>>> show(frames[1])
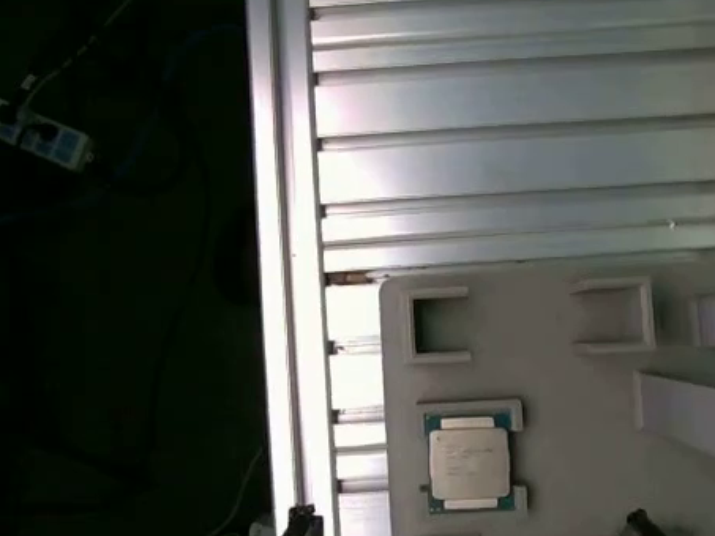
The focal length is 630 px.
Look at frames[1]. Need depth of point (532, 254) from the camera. 357 millimeters
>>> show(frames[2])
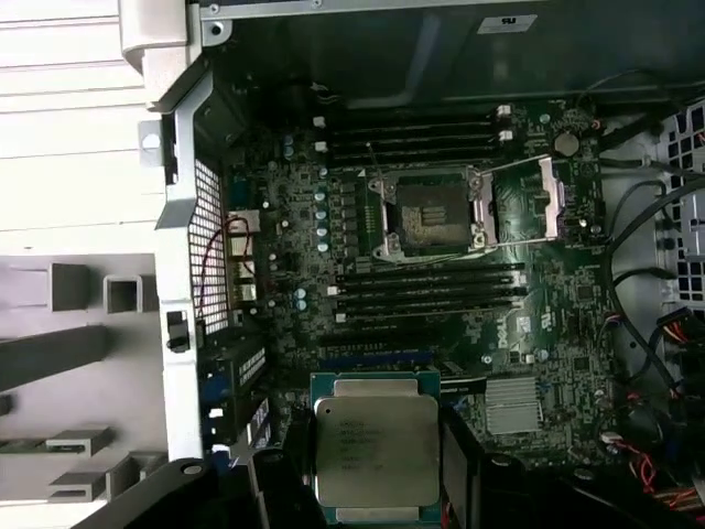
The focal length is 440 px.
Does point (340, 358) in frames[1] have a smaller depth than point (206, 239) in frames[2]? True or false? False
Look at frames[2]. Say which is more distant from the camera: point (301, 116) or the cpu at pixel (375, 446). Point (301, 116)
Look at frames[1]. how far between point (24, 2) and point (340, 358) 1258 millimeters
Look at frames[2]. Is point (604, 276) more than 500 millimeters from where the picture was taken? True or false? False
